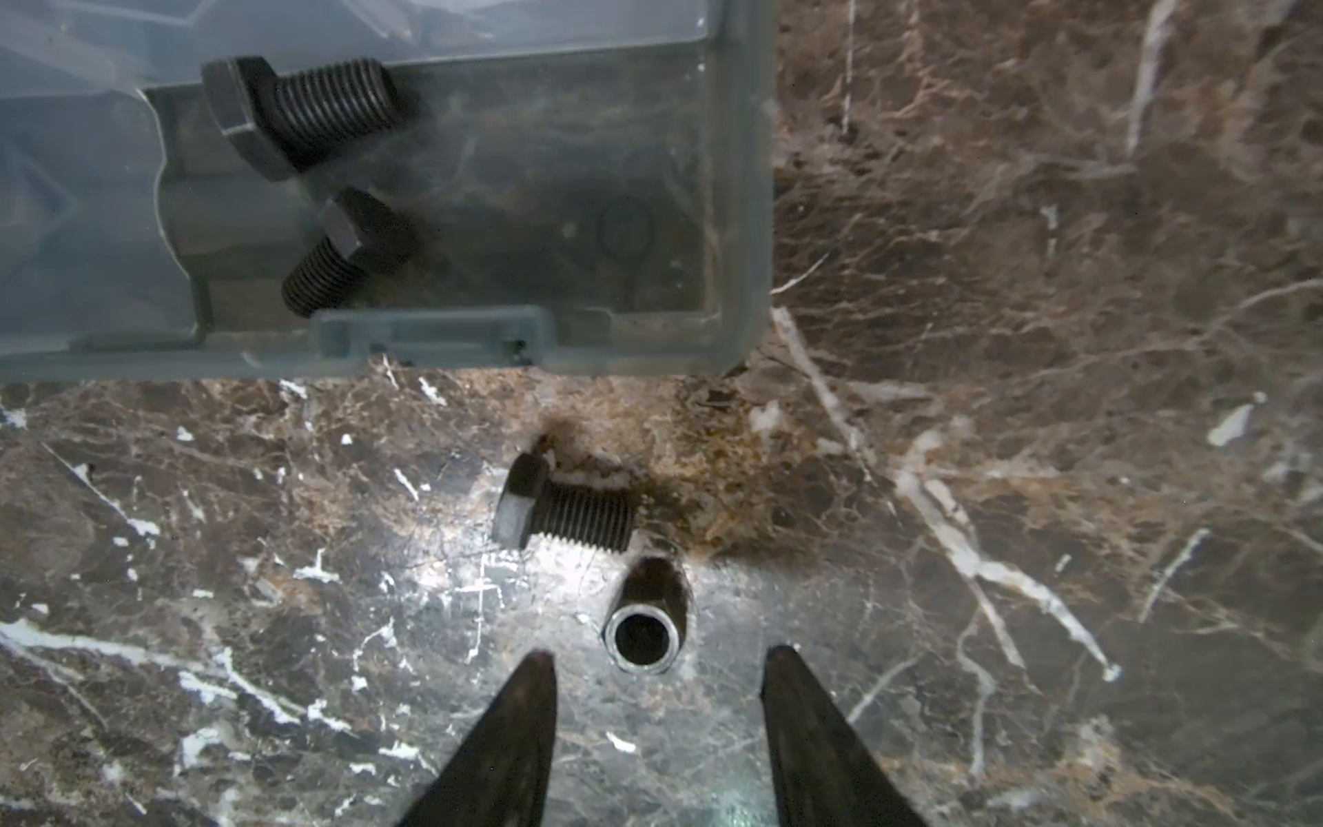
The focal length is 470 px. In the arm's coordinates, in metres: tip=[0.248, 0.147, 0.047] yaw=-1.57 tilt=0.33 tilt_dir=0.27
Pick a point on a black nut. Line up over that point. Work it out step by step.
Black nut: at (645, 625)
Going straight down, the gripper lands at: (672, 593)
Gap right in the image ≈ -0.007 m
Gap up in the image ≈ -0.010 m
Image right, in the arm's axes = (cos(yaw), sin(yaw)) = (cos(-1.57), sin(-1.57)) = (0.001, -1.000)
Image up, in the arm's axes = (-sin(yaw), cos(yaw)) = (1.000, 0.001)
Move = gap right * image right + gap up * image up = -0.007 * (0.001, -1.000) + (-0.010) * (1.000, 0.001) = (-0.010, 0.007) m
Target = tip + move = (0.248, 0.147) + (-0.010, 0.007) = (0.238, 0.154) m
Length of the move = sqrt((-0.010)^2 + 0.007^2) = 0.012 m
Lined up before moving (within 0.02 m)? 0.012 < 0.02, so yes
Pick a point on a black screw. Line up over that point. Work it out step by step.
Black screw: at (566, 511)
Going straight down, the gripper lands at: (672, 593)
Gap right in the image ≈ -0.027 m
Gap up in the image ≈ 0.022 m
Image right, in the arm's axes = (cos(yaw), sin(yaw)) = (cos(-1.57), sin(-1.57)) = (0.001, -1.000)
Image up, in the arm's axes = (-sin(yaw), cos(yaw)) = (1.000, 0.001)
Move = gap right * image right + gap up * image up = -0.027 * (0.001, -1.000) + 0.022 * (1.000, 0.001) = (0.022, 0.027) m
Target = tip + move = (0.248, 0.147) + (0.022, 0.027) = (0.270, 0.174) m
Length of the move = sqrt(0.022^2 + 0.027^2) = 0.035 m
Lined up before moving (within 0.02 m)? 0.035 >= 0.02, so no
